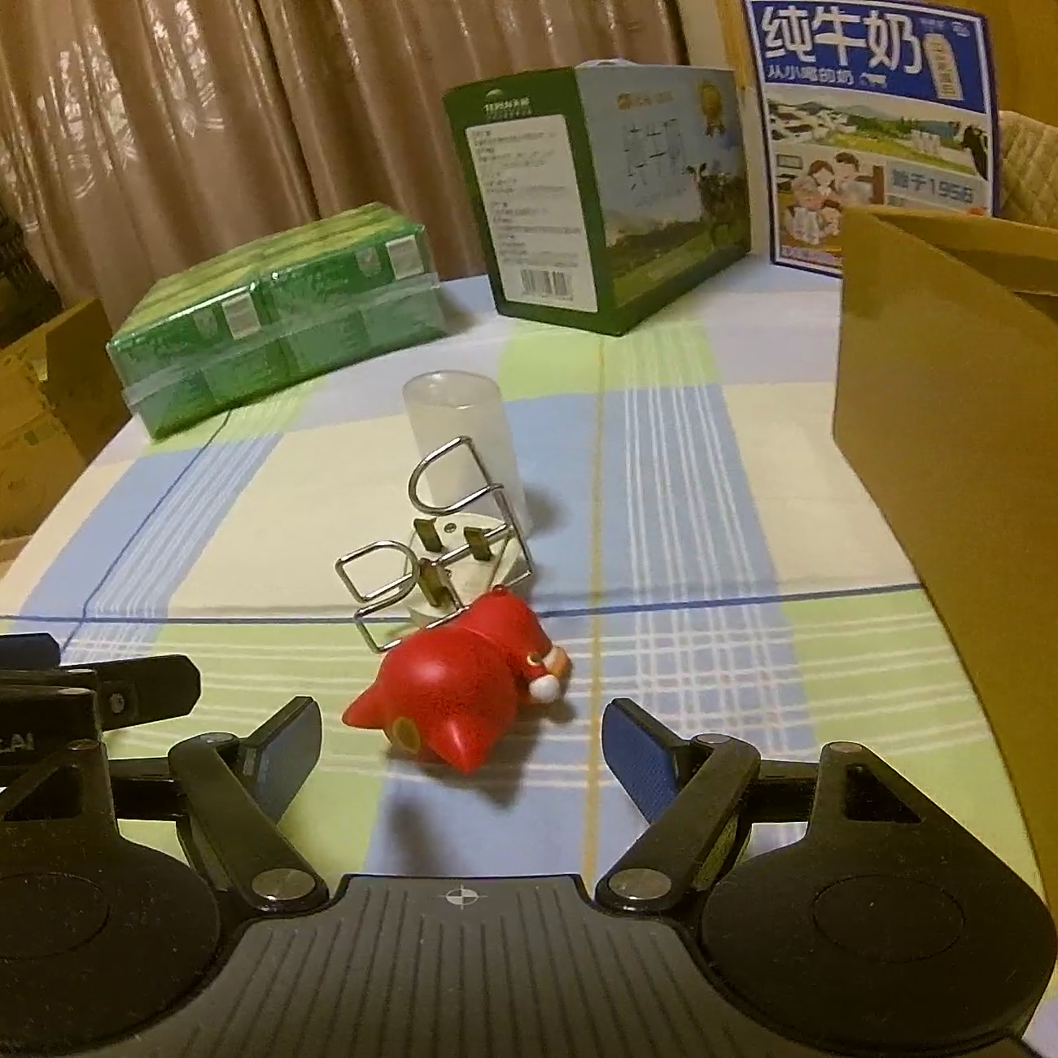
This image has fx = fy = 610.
is the red toy thinner than 9 centimetres across
Write 1 for yes and 0 for no.

1

What is the longest dimension of the red toy? No need to be exact.

6 centimetres

Between the red toy at column 446, row 692 and the brown cardboard box at column 930, row 281, how far is it? No need to be exact.

22 centimetres

